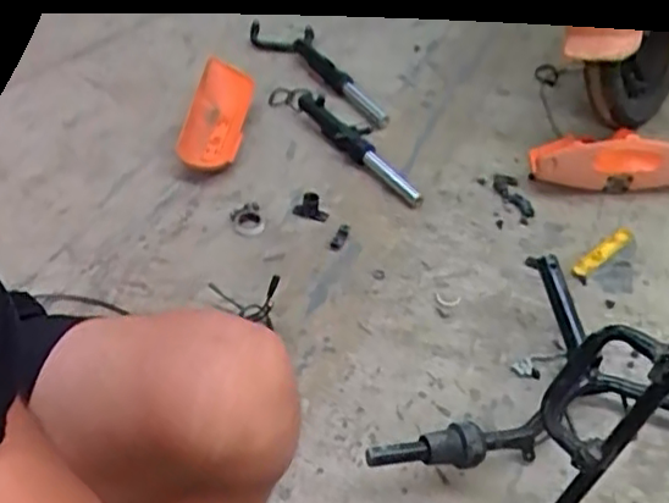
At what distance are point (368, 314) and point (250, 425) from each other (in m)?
0.58

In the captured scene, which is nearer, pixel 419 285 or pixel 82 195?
pixel 419 285

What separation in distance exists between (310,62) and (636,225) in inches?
26.03

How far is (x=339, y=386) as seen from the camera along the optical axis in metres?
0.89

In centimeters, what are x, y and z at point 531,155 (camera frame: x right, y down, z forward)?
(28.8, -14.0, 104.4)

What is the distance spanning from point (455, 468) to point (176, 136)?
732 millimetres

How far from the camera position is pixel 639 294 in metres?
0.97

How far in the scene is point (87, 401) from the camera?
15.64 inches

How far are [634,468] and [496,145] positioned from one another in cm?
52.8

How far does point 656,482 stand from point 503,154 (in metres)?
0.53

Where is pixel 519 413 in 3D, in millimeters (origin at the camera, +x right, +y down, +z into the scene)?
(220, 193, 852)

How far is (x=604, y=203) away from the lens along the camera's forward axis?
3.375 feet

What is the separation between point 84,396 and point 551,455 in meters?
0.59

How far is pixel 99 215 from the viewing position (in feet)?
3.66

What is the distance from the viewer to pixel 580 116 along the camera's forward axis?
3.461 feet

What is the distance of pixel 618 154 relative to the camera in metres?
1.01

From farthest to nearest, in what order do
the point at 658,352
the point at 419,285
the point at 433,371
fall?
1. the point at 419,285
2. the point at 433,371
3. the point at 658,352

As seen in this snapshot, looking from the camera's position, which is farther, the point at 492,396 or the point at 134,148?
the point at 134,148

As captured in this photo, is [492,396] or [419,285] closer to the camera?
[492,396]

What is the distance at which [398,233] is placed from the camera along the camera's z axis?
3.480 ft

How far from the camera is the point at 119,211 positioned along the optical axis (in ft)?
3.65

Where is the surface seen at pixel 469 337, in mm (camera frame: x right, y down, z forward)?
(176, 113, 935)

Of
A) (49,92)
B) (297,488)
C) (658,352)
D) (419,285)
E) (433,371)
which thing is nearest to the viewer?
(658,352)
